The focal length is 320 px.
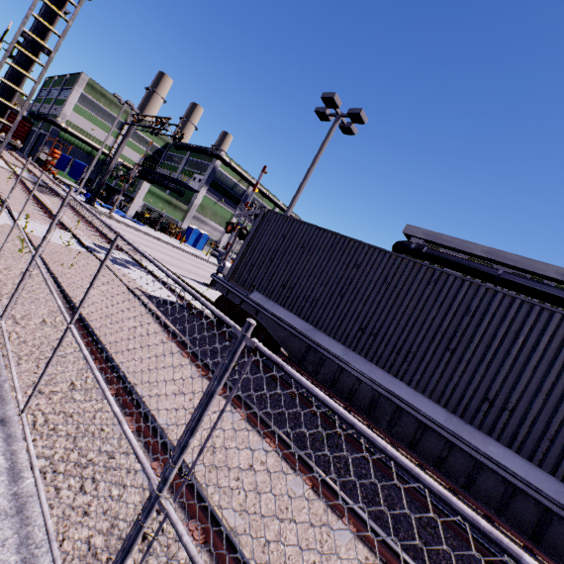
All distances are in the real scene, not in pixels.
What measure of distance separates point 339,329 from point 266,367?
7.61ft

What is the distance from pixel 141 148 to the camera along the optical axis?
53.8 m

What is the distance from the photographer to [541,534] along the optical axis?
4.75m

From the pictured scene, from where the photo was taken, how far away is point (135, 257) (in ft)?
46.7

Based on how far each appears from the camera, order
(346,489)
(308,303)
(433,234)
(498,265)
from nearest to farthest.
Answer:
(346,489) < (308,303) < (498,265) < (433,234)

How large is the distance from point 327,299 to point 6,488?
20.7ft

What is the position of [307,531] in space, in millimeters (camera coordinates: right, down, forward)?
(281, 2841, 3746)

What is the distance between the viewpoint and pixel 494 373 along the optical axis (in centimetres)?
563

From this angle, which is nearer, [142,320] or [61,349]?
[61,349]

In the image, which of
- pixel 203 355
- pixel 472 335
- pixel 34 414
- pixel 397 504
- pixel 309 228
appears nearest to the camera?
pixel 34 414

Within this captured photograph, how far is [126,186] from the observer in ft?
89.1

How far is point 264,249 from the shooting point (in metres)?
9.46

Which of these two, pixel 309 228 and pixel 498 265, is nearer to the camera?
pixel 309 228

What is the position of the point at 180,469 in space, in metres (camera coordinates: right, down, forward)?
(-1.06, 1.94, 3.35)

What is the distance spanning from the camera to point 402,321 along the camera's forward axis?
6.71 m

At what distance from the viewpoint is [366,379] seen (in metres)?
6.56

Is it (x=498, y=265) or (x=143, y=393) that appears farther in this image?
(x=498, y=265)

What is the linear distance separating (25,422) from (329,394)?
7.56 metres

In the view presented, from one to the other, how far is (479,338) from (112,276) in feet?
30.3

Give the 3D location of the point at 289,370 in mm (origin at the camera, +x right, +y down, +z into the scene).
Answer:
(35, 438, 1600)

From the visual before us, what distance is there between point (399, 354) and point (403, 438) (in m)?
1.52

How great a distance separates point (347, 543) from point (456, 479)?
2.60m

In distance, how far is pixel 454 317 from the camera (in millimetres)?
6201
